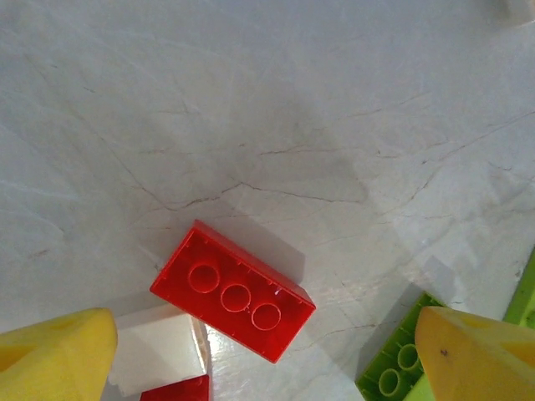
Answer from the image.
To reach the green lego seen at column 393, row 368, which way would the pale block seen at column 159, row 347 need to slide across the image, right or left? right
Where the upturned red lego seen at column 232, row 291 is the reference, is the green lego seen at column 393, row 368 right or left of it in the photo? right
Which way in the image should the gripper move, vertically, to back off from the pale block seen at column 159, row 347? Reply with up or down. up
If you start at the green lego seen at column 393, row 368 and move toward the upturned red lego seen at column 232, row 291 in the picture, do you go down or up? up
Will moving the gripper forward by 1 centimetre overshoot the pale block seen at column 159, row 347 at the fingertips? no
